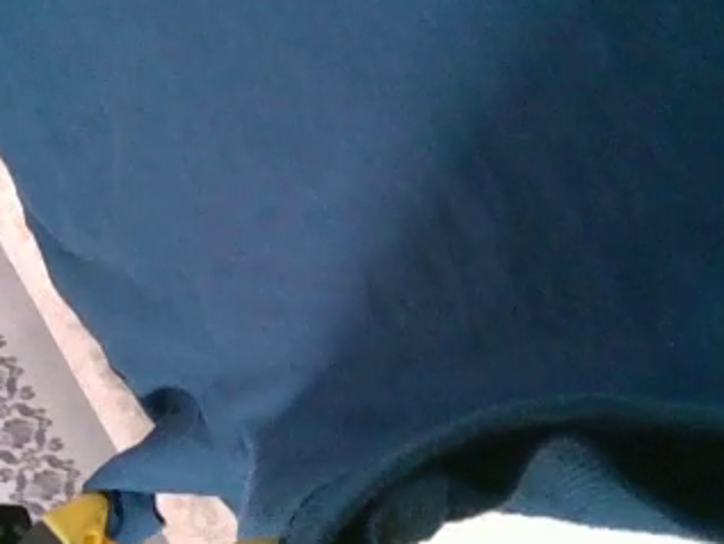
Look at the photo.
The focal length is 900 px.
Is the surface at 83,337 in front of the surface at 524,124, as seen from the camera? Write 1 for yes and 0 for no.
0

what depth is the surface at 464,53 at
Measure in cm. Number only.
19.9

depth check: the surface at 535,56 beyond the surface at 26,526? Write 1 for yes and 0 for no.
0

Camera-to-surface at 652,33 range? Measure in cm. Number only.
16.5

